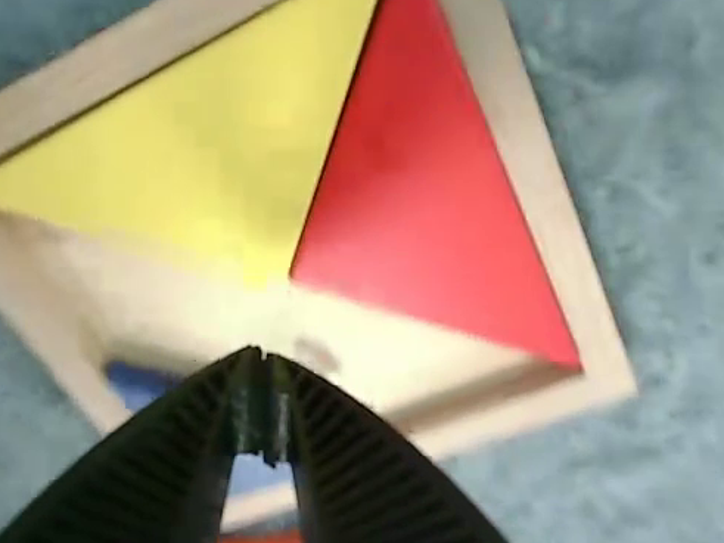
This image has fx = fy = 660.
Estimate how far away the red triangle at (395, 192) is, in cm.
12.9
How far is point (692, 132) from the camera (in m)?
0.133
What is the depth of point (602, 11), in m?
0.124
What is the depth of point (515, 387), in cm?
15.7
